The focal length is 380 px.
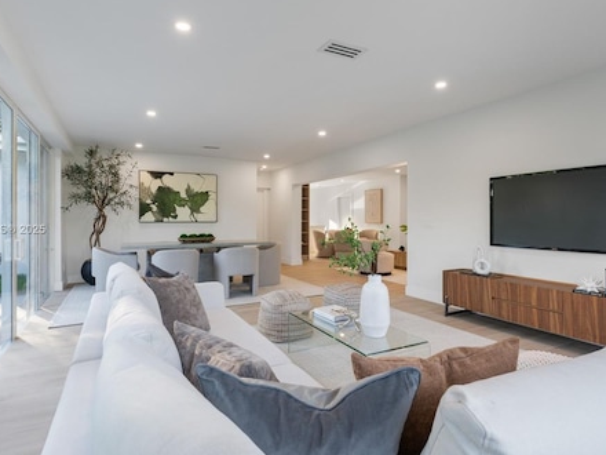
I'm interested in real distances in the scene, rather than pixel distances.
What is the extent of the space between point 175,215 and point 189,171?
37.8 inches

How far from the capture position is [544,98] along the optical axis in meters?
3.97

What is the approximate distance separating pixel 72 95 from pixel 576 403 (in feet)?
16.5

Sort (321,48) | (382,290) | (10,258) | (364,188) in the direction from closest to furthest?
(382,290), (321,48), (10,258), (364,188)

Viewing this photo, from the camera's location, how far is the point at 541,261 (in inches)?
160

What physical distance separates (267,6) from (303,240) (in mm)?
8600

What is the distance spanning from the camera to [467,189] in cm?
486

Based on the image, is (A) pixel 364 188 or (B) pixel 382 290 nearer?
(B) pixel 382 290

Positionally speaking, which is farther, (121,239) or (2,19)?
(121,239)

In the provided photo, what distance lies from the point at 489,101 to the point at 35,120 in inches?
209

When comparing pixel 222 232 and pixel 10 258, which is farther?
pixel 222 232

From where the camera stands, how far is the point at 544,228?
3.97 m

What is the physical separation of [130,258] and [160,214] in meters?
2.55

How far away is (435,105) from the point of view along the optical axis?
15.2 ft

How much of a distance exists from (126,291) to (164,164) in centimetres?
637

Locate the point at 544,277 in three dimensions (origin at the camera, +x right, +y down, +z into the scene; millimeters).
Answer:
(2577, 539, 4038)

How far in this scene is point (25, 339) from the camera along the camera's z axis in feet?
12.3

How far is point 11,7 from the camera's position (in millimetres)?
2527

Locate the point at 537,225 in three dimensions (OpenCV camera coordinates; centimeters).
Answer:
(249, -2, 403)

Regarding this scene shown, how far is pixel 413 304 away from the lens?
5292 millimetres

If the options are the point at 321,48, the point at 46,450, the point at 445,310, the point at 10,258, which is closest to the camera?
the point at 46,450

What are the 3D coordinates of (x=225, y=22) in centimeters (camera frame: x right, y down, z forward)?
(-55, -144, 273)

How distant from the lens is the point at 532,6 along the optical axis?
246 cm
